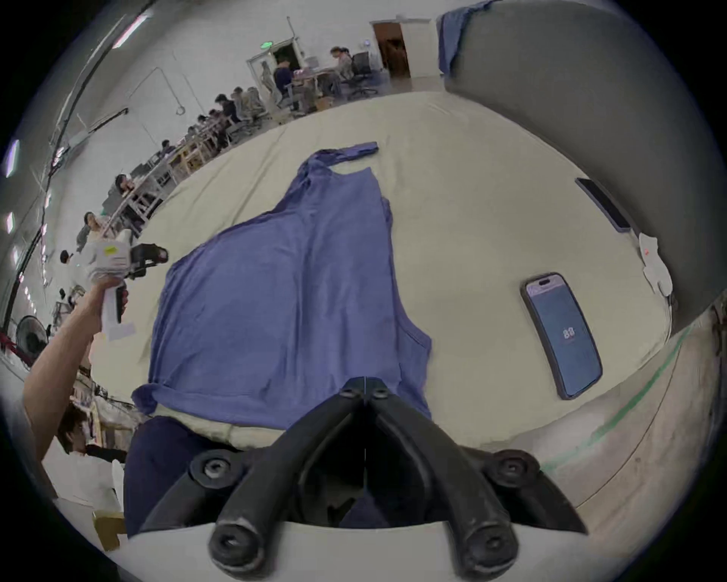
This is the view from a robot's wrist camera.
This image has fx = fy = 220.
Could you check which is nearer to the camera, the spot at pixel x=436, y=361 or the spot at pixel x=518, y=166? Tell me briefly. The spot at pixel x=436, y=361 is the nearer one.
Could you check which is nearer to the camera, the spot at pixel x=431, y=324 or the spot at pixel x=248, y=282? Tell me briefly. The spot at pixel x=431, y=324 is the nearer one.
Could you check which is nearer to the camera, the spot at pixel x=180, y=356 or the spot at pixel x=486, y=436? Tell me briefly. The spot at pixel x=486, y=436 is the nearer one.
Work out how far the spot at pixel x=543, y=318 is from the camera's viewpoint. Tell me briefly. 7.4 in or so.
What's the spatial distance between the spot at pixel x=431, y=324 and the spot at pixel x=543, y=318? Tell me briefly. ~5.3 in
